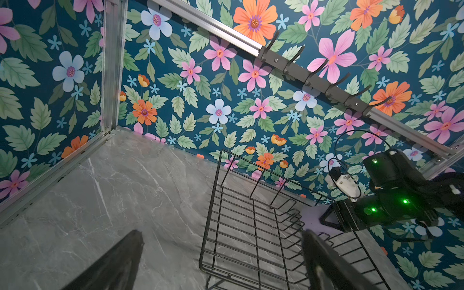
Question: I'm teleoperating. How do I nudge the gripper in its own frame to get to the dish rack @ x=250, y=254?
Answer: right by 0.074 m / down by 0.323 m / forward by 0.190 m

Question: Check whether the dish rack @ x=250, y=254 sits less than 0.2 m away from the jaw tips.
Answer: no

